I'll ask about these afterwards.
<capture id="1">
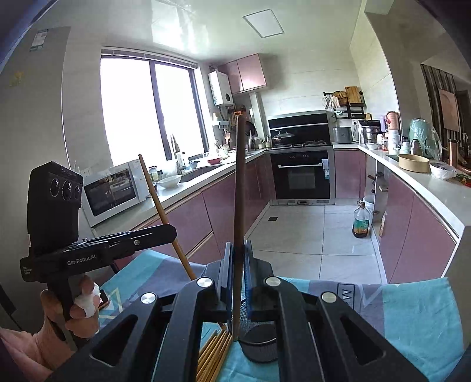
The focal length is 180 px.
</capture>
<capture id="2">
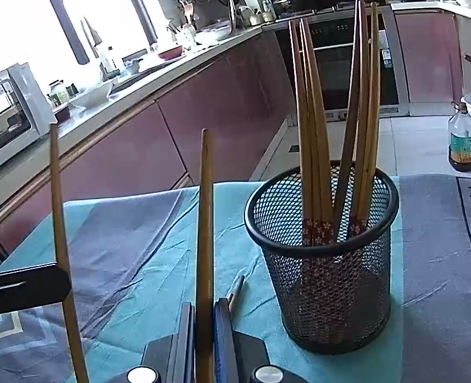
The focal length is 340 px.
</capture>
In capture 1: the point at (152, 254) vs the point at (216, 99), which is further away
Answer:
Measured from the camera, the farther of the point at (152, 254) and the point at (216, 99) is the point at (216, 99).
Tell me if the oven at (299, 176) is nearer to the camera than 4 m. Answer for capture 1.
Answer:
yep
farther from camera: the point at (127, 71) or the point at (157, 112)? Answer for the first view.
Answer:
Between the point at (127, 71) and the point at (157, 112), the object deeper in the scene is the point at (157, 112).
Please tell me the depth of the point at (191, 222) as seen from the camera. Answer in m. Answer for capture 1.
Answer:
From the lens, the point at (191, 222) is about 1.09 m away.
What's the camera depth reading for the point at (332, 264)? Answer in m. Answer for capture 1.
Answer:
The point at (332, 264) is at a depth of 1.24 m.
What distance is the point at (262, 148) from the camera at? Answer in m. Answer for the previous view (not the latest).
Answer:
The range from the camera to the point at (262, 148) is 2.50 m.
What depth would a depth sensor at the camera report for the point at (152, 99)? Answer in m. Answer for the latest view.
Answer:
Judging by eye, the point at (152, 99) is 1.10 m from the camera.
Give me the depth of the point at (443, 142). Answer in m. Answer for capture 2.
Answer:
Along the camera's viewing axis, the point at (443, 142) is 1.70 m out.
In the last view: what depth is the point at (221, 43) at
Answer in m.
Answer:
The point at (221, 43) lies at roughly 1.68 m from the camera.
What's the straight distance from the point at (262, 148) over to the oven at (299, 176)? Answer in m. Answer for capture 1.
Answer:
A string stretched from the point at (262, 148) to the oven at (299, 176) would measure 0.70 m.
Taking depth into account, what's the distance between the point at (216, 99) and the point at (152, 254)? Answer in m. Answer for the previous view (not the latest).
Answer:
The estimated distance from the point at (152, 254) to the point at (216, 99) is 2.30 m.
